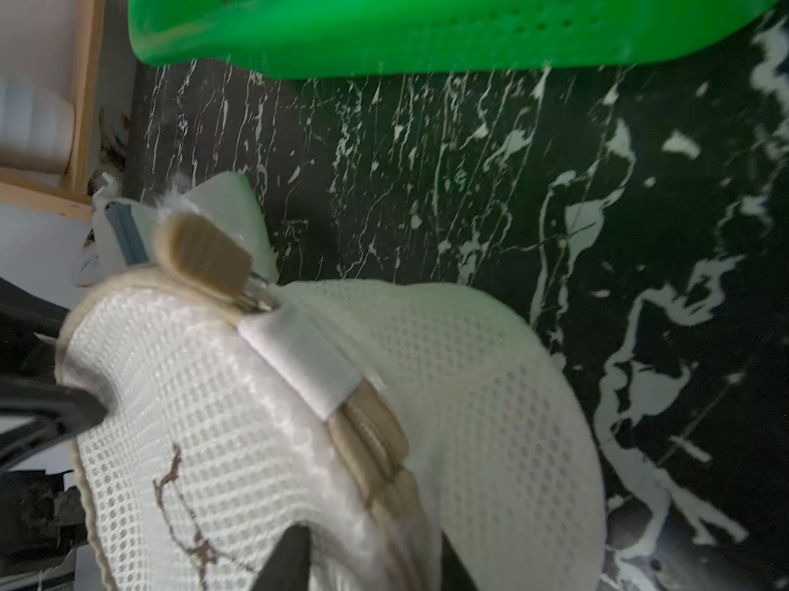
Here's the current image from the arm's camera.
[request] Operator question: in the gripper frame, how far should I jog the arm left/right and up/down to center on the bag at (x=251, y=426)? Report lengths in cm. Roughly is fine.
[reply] left by 3 cm, then up by 3 cm
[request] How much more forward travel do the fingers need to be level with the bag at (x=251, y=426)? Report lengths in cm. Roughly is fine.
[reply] 1 cm
